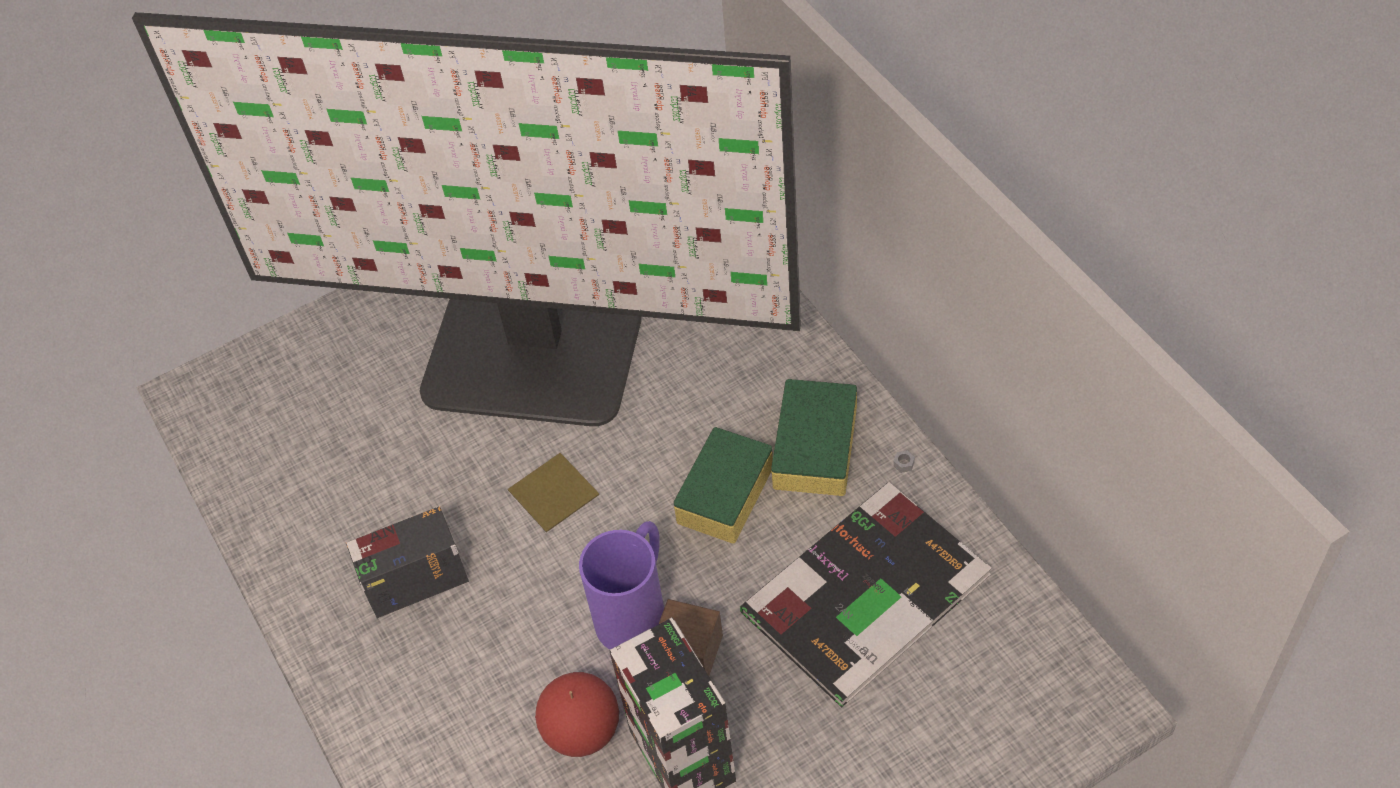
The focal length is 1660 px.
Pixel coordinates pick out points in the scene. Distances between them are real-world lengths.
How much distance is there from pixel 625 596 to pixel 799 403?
0.316 meters

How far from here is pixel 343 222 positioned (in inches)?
65.78

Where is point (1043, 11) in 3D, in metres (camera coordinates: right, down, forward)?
(0.693, -0.771, 3.342)

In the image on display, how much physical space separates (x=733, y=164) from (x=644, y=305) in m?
0.242

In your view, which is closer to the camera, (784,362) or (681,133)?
(681,133)

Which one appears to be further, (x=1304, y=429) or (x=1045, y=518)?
(x=1304, y=429)

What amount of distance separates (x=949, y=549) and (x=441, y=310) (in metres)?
0.635

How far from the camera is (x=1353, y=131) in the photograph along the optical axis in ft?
10.139

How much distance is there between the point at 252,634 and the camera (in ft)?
8.640

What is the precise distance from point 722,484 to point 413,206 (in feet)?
1.346

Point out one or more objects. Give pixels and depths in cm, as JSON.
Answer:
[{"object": "monitor", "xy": [499, 189], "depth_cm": 158.7}, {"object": "nut", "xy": [904, 466], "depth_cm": 168.1}]

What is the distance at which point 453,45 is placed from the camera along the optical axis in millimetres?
1443

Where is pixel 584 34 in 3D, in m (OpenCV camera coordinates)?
(-0.237, -0.738, 3.402)

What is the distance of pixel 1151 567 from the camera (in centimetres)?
164.4

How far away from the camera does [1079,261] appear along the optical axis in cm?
295.6

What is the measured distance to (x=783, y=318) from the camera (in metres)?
1.673

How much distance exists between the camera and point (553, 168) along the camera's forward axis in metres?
1.549

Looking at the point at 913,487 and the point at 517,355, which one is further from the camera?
the point at 517,355
